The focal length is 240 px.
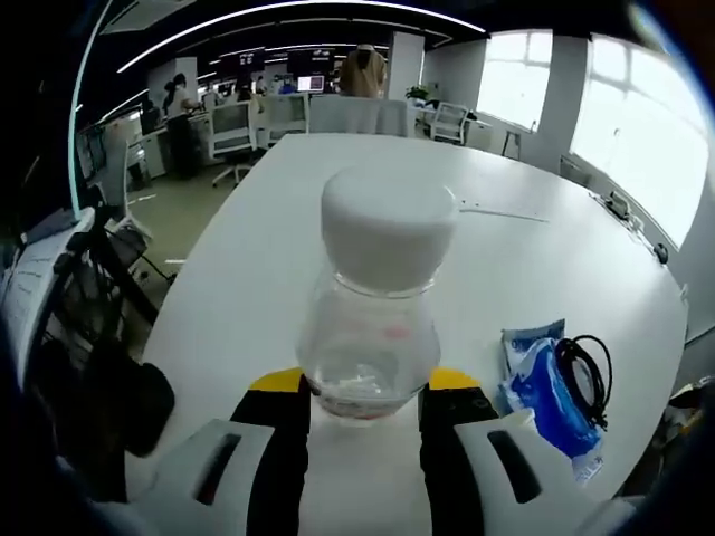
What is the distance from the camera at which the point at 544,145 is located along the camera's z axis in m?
2.12

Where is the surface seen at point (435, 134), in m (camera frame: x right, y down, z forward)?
(0.962, -1.809, 2.785)

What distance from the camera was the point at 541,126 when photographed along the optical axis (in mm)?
2073

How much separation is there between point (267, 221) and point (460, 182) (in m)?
0.46

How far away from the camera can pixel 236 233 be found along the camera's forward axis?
31.2cm

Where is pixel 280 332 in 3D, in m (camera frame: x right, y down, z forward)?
(-0.080, 0.063, 0.209)

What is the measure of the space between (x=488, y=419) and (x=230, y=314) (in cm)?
24.0

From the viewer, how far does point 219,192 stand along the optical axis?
80.08 inches

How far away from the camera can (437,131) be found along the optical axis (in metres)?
2.78

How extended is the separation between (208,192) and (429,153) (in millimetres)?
2353

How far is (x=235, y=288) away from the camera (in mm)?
240

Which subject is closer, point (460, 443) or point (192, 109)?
point (460, 443)

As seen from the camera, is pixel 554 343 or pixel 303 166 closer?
pixel 554 343

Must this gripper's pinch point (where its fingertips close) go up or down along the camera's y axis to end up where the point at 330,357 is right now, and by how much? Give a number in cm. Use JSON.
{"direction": "up", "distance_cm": 2.0}

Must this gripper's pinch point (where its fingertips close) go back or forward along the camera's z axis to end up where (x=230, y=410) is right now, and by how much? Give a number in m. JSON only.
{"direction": "forward", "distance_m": 0.020}

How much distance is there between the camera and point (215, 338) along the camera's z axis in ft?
0.62

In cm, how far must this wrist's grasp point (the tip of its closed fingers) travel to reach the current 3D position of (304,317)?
11.4

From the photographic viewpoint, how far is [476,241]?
344mm

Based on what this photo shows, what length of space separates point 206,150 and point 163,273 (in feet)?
6.38

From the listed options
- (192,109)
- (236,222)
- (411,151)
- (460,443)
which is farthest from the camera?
(192,109)

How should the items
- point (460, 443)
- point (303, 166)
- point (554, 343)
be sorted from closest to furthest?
point (460, 443), point (554, 343), point (303, 166)

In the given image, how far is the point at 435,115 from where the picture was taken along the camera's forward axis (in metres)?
2.62

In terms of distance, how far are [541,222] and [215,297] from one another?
640 mm

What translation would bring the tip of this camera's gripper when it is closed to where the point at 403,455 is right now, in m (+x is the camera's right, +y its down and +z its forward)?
(0.032, 0.093, 0.011)

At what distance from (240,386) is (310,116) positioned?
40.05 inches

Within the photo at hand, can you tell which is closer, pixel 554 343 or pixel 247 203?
pixel 554 343

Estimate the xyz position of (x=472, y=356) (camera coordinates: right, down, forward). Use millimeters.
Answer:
(105, 88, 202)
